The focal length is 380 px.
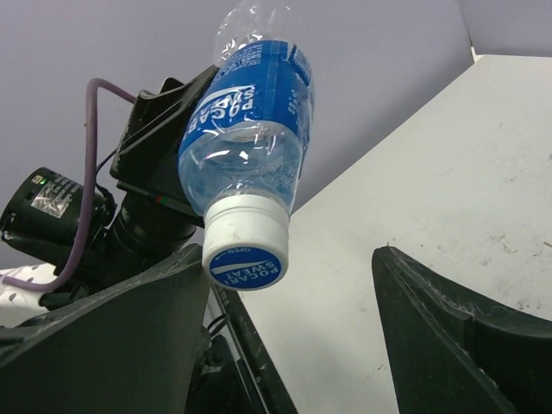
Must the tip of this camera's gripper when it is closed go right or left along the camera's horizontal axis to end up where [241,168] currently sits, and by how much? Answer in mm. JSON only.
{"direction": "left", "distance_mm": 19}

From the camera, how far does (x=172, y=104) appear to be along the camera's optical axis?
243mm

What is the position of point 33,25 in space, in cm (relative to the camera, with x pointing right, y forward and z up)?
(-32.5, 51.7, 24.4)

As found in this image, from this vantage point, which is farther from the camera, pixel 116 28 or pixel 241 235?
pixel 116 28

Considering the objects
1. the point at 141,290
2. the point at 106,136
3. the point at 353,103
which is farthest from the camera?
the point at 353,103

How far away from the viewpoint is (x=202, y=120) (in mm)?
151

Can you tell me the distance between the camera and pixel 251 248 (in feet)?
0.397

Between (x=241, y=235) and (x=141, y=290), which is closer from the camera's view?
(x=141, y=290)

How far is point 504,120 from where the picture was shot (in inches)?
23.33

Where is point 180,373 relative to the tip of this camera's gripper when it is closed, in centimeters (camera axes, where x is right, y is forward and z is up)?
(-3.5, -3.7, -3.2)

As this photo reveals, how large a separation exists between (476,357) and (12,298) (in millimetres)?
409

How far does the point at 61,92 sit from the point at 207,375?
0.445 metres

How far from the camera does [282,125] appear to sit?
0.142m

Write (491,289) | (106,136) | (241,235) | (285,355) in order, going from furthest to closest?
(106,136) > (285,355) > (491,289) > (241,235)

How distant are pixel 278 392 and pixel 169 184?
1.146 ft

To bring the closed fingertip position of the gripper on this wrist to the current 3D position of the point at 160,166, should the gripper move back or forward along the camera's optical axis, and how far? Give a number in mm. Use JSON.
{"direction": "forward", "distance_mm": 74}

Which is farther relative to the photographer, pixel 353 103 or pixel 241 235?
pixel 353 103

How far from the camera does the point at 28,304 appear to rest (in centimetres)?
35.2

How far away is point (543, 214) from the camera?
0.437 m

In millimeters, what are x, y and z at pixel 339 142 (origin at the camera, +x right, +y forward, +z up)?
(131, 761, 132)

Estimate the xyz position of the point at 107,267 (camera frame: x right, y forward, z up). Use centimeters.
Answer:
(-13.2, 30.1, -4.8)

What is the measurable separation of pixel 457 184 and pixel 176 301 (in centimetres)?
54.0

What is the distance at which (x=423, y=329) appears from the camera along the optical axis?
0.295 ft

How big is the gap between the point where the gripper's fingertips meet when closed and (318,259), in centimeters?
46.4

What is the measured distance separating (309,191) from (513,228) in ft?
1.324

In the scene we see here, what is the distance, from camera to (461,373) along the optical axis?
0.069m

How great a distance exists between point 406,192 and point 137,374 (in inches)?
22.66
